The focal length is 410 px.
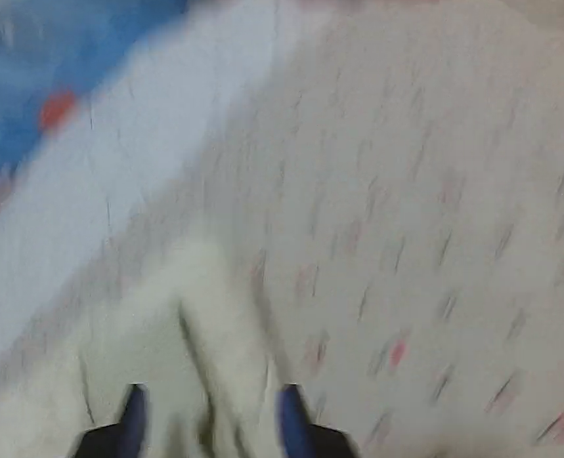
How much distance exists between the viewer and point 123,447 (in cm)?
8.3

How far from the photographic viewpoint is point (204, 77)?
47.7 centimetres

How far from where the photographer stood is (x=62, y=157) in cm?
56.9

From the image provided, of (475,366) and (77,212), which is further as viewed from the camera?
(77,212)

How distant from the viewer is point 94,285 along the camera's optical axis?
368 millimetres

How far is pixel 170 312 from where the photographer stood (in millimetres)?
278

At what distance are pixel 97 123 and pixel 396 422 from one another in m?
0.57

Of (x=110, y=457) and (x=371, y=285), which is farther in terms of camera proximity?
(x=371, y=285)

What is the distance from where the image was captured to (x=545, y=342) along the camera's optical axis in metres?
0.14

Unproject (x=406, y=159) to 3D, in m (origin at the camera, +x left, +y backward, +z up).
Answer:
(-0.079, -0.247, 0.045)

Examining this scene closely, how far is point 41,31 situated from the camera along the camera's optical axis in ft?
1.98

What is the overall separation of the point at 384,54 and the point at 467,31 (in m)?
0.08

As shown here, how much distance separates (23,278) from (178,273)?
0.30 meters

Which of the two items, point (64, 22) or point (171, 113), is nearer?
point (171, 113)

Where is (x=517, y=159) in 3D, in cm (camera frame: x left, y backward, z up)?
(-13.6, -20.1, 4.4)

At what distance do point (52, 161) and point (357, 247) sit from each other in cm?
56.4

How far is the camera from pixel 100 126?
21.25 inches

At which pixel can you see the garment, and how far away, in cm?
(205,340), 24.1 cm
